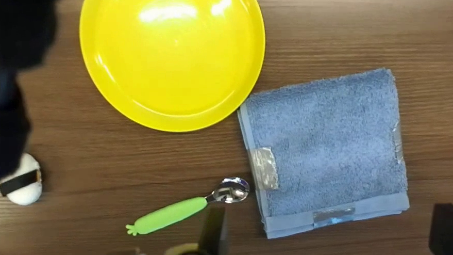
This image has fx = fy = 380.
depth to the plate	0.410m
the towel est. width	0.176m
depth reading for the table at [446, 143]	0.457m
